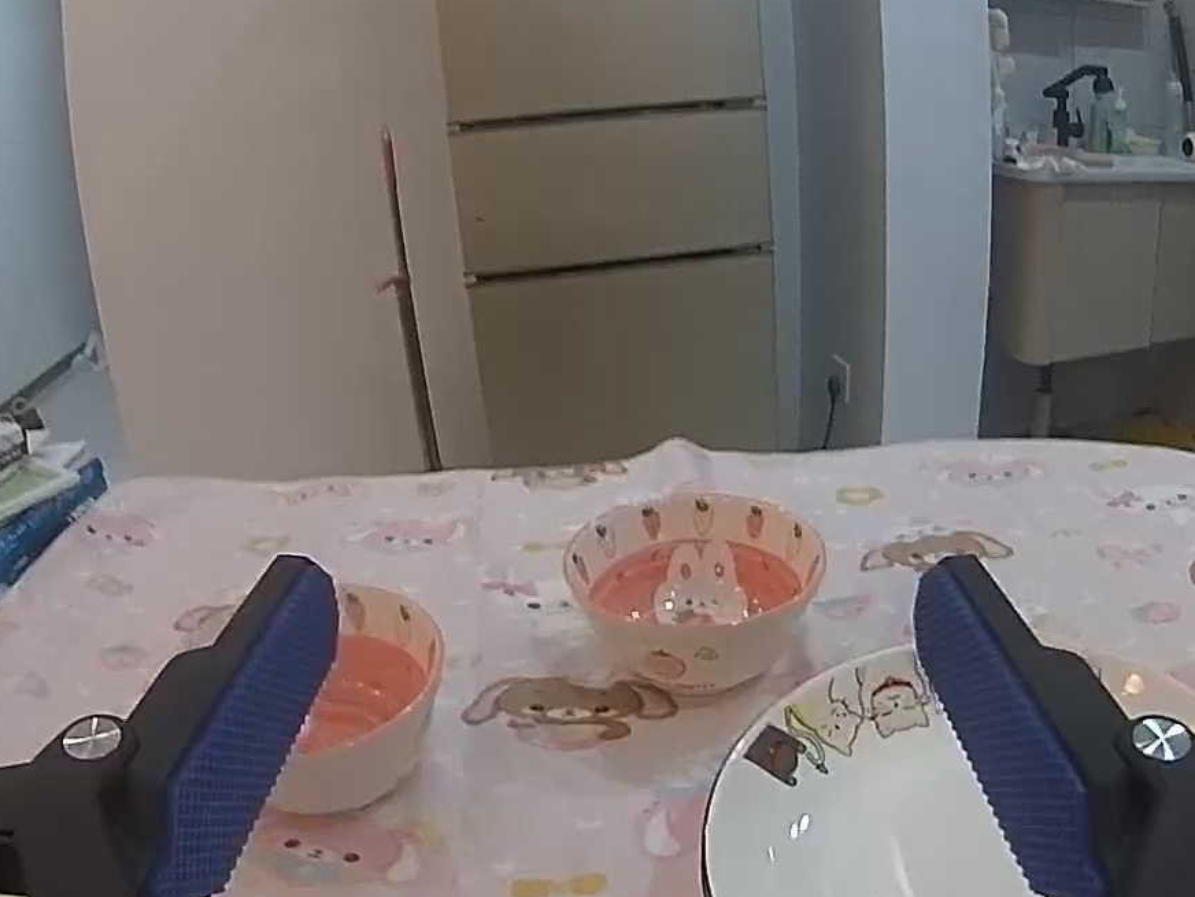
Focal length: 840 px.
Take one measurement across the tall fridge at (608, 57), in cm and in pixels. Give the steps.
Real size ≈ 51.1 cm
Opposite edges: (444, 71), (760, 45)
Apparent size = √((760 − 444)² + (71 − 45)²) = 317 px
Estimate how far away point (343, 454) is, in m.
1.891
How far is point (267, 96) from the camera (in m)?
1.661
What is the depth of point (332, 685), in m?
0.351
